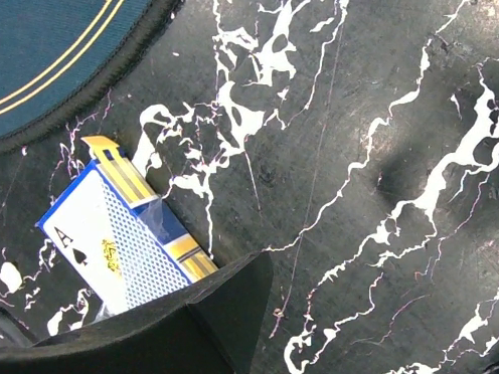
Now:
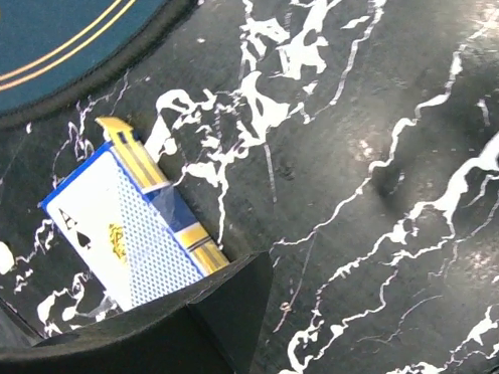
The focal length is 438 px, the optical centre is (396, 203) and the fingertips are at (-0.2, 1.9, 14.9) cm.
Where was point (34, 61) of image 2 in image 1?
[23, 86]
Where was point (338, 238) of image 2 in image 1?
[323, 242]
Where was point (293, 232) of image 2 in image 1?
[279, 238]
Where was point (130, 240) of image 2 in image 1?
[122, 255]
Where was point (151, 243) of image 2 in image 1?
[142, 257]
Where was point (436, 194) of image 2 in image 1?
[415, 192]
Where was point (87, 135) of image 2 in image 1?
[77, 154]
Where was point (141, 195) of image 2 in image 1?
[129, 210]
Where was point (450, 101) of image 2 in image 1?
[421, 97]
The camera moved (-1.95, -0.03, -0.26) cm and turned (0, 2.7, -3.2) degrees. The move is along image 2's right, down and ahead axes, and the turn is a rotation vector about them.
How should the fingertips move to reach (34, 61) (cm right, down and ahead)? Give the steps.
In image 1: (23, 86)
Lens distortion: small
With the camera's turn undone = (23, 86) rotated by (0, -2.7, 3.2) degrees = (-7, 59)
Shift in x = -7 - 34 = -41 px
Pixels from centre = -7 - 396 = -403 px
Depth = (focal length × move right - pixels from centre × move ahead) / shift = (438 × (-1.95) - (-403) × (-0.26)) / (-41) = (-854.1 - 104.78) / (-41) = -958.88 / (-41) = 23.4 cm
Right of the camera ≈ -19.6 cm
Down from the camera ≈ -7.7 cm
From the fingertips = (right, down, depth) - fingertips = (-19.6, -7.7, 23.4) - (-0.2, 1.9, 14.9) = (-19.4, -9.6, 8.5) cm
Would closing now pinch that exact spot? no
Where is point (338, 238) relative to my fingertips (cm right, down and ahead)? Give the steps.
In image 1: (323, 242)
Lens distortion: small
With the camera's turn undone = (323, 242) rotated by (0, -2.7, 3.2) degrees = (300, 238)
Shift in x = 300 - 338 = -38 px
Pixels from centre = 300 - 396 = -96 px
Depth = (focal length × move right - pixels from centre × move ahead) / shift = (438 × (-1.95) - (-96) × (-0.26)) / (-38) = (-854.1 - 24.96) / (-38) = -879.06 / (-38) = 23.1 cm
Right of the camera = (x - centre x) × depth / focal length = (338 - 396) × 23.1 / 438 = -3.1 cm
Down from the camera = (y - centre y) × depth / focal length = (238 - 203) × 23.1 / 438 = 1.8 cm
From the fingertips = (right, down, depth) - fingertips = (-3.1, 1.8, 23.1) - (-0.2, 1.9, 14.9) = (-2.9, -0.1, 8.2) cm
Would closing now pinch that exact spot? no
